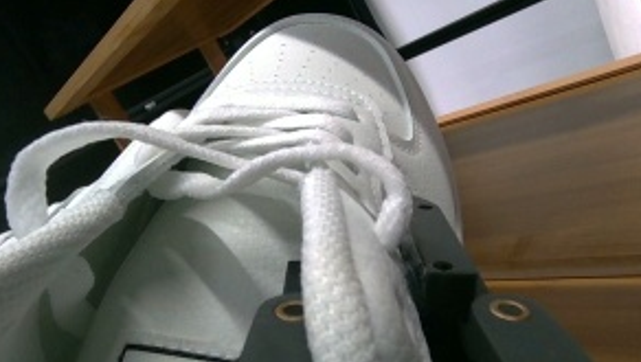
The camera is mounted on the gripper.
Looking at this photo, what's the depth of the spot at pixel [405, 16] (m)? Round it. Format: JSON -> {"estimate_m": 1.68}
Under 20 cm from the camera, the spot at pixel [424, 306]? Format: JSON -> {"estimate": true}
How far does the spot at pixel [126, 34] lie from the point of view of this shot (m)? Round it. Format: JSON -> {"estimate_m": 0.27}
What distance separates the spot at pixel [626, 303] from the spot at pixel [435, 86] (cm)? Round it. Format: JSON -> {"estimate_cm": 171}
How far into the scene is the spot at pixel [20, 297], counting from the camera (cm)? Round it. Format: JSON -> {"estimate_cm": 9}
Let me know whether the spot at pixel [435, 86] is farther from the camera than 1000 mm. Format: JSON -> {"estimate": true}
